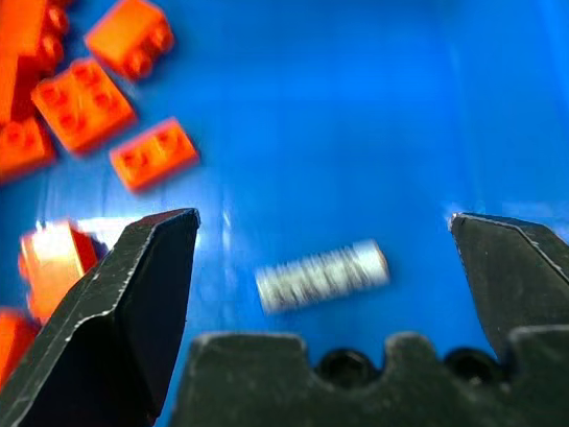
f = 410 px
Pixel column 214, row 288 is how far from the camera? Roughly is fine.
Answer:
The camera is 161 mm from pixel column 214, row 288.
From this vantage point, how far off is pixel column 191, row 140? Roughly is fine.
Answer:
179 mm or so.
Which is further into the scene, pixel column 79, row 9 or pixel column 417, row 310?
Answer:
My answer is pixel column 79, row 9.
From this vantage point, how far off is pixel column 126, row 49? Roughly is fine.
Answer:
174 mm.
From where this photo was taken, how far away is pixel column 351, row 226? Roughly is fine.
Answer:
The camera is 167 mm from pixel column 351, row 226.
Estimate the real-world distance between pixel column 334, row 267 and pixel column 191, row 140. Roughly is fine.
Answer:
I'd say 82 mm.
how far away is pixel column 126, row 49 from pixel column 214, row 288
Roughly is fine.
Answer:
Around 107 mm.
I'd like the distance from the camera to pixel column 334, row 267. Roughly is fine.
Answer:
About 156 mm.
